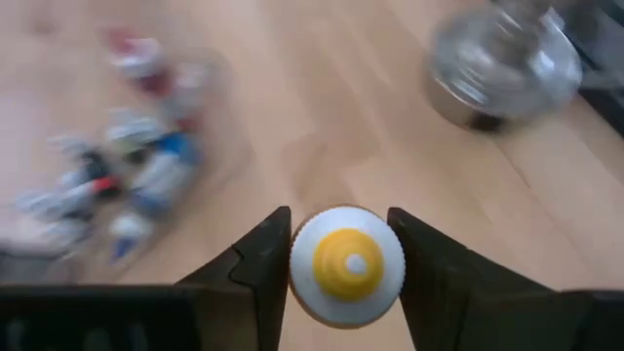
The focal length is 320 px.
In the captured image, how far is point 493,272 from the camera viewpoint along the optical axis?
0.065 meters

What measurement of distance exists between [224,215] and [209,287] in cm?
25.4

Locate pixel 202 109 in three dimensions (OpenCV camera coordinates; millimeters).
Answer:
(-115, -69, 332)

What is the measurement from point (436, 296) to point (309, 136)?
246 mm

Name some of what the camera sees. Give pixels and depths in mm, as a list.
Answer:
- white collar [302, 263]: 76 mm

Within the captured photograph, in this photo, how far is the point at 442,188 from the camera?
276 millimetres

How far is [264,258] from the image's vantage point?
69 millimetres

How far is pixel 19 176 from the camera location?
12.74 inches

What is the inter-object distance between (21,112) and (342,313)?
0.451 metres

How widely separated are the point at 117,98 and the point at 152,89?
0.121 metres

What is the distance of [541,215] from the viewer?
25.7cm

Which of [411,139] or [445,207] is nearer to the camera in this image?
[445,207]

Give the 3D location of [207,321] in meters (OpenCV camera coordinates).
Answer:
(-0.012, 0.017, 0.036)

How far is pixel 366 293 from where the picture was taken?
7.2cm

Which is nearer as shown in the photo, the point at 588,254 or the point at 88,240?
the point at 588,254

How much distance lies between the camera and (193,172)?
0.304 meters

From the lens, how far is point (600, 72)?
28.8 centimetres

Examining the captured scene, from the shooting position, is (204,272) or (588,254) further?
(588,254)
